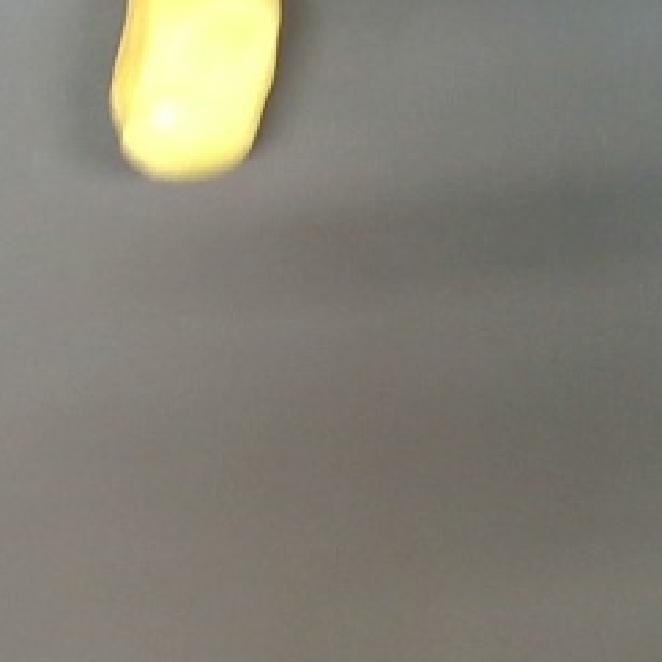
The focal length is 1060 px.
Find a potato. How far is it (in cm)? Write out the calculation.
Position in the image: (195, 47)
Opposite edges: (121, 36), (277, 64)
Apparent span = √((277 − 121)² + (64 − 36)²) = 158 px
Actual span ≈ 5.7 cm
Distance = focal length × actual span ÷ apparent span = 1060 × 5.7 ÷ 158 = 38.2 cm
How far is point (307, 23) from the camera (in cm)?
41.6
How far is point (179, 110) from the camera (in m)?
0.373
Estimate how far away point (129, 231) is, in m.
0.446
